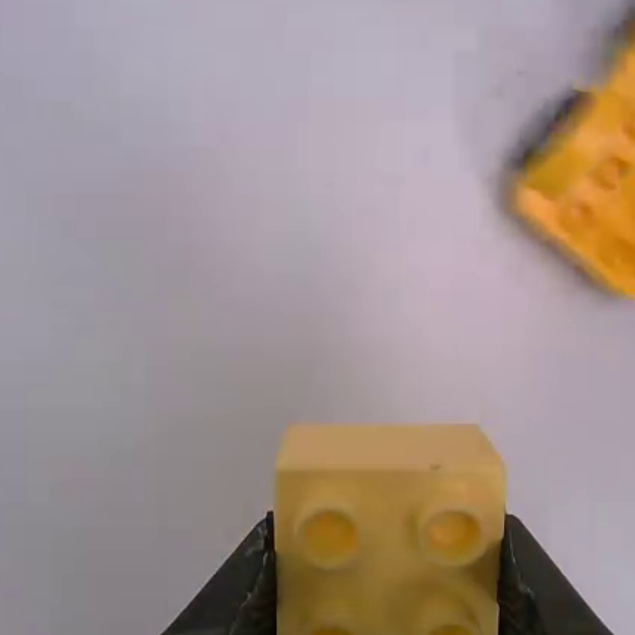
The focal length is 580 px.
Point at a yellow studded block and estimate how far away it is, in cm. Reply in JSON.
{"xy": [390, 510], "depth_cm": 8.2}
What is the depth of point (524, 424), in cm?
19.3
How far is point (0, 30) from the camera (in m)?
0.165
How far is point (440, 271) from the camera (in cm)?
18.4
